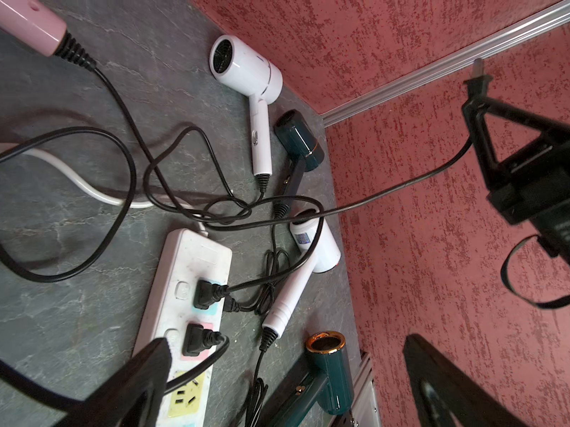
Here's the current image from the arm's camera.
Would the gripper have to move left or right to meet the black plug at x=209, y=292?
1) right
2) left
2
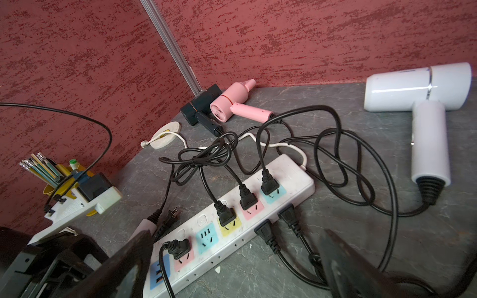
Would the gripper have to move left or right to meet the black plug at x=249, y=200?
1) left
2) right
2
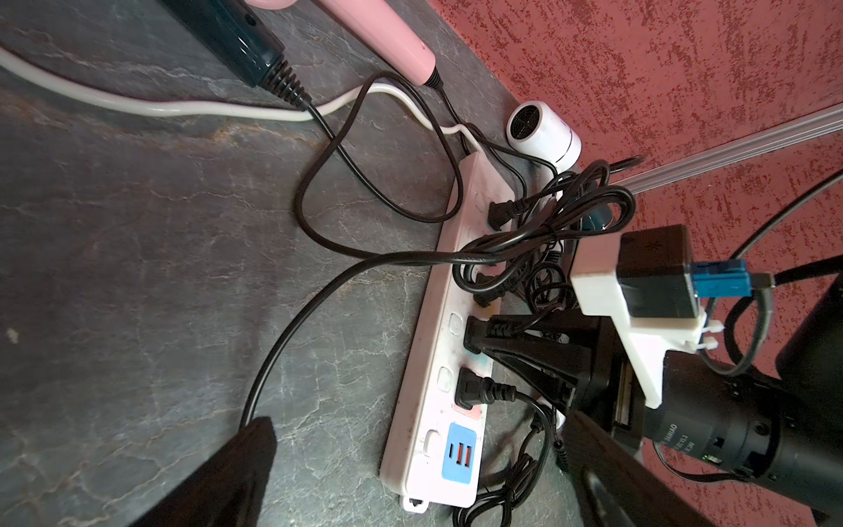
Would the gripper have to move left or right to meet the power strip at x=434, y=442?
1) right
2) left
1
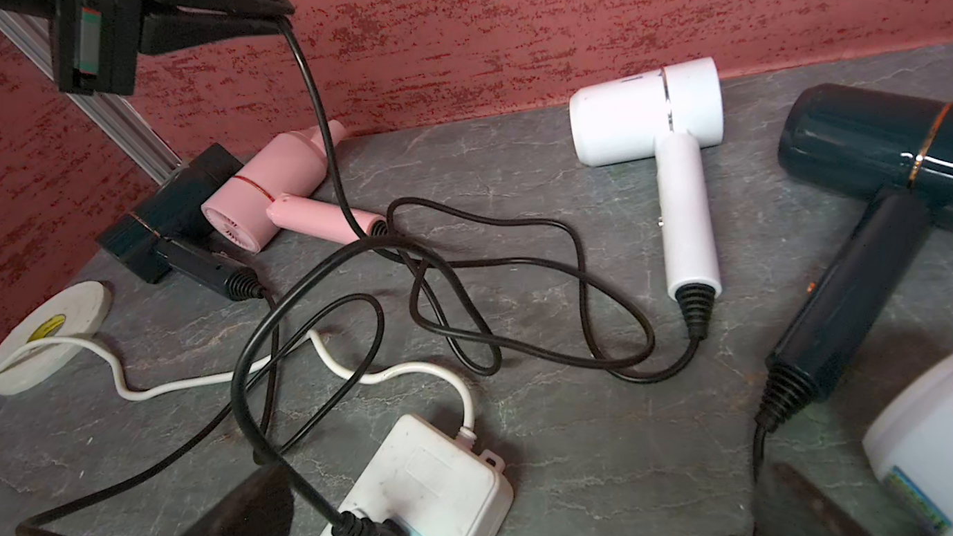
Would the gripper have to move left or right to meet the power strip?
1) left
2) right
1
